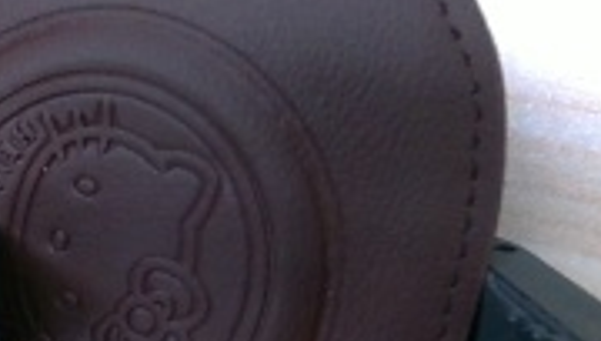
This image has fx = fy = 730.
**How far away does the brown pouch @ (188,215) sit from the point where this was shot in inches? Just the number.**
3.6

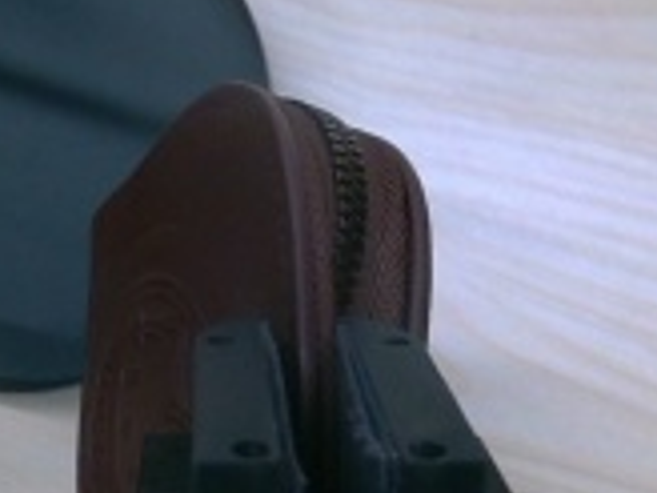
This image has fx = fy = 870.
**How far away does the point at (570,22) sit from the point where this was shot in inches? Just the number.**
10.7

